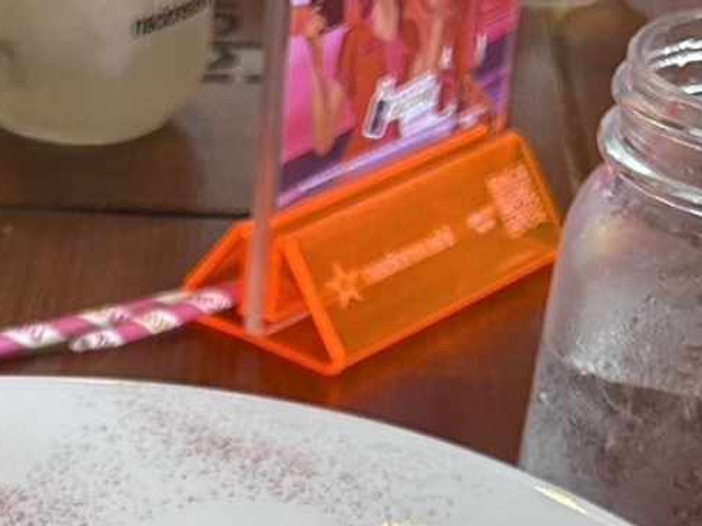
distance from camera to the orange acrylic table tent stand ... 66.2 centimeters
